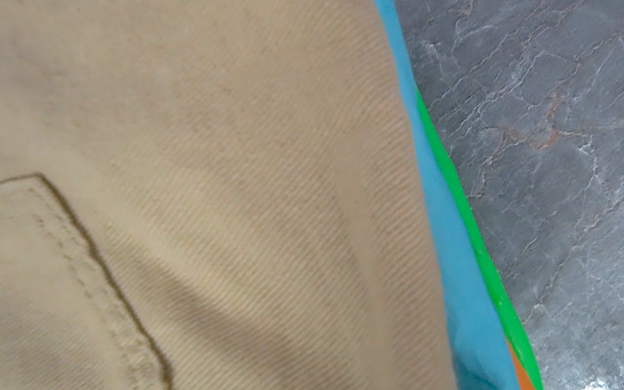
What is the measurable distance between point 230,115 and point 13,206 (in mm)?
62

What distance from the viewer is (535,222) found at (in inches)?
9.00

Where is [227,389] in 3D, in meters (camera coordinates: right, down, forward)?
(-0.018, 0.041, 0.105)

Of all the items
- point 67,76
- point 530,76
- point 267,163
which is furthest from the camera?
point 530,76

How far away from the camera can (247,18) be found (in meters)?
0.106

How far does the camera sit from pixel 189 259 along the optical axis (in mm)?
109

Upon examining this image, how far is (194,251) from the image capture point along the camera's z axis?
0.109 meters

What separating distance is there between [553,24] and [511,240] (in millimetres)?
115

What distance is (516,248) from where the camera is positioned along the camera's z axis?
23.1 centimetres

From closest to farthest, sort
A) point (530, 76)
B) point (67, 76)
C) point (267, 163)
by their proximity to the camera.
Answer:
point (267, 163) → point (67, 76) → point (530, 76)

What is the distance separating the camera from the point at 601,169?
21.9 cm

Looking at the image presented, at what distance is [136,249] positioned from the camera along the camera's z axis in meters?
0.114

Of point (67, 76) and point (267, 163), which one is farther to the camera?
point (67, 76)

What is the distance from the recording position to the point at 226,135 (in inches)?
4.20

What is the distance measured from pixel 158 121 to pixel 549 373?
22.3cm

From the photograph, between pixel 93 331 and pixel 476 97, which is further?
pixel 476 97

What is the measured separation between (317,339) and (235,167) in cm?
4.0

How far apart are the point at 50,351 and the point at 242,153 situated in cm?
6.5

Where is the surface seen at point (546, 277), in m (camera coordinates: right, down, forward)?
(0.131, 0.042, 0.225)

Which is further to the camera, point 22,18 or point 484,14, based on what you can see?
point 484,14

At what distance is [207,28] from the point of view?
4.35 inches

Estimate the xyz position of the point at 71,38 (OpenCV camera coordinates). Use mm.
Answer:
(-56, -35, 127)

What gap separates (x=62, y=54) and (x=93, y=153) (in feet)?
0.084
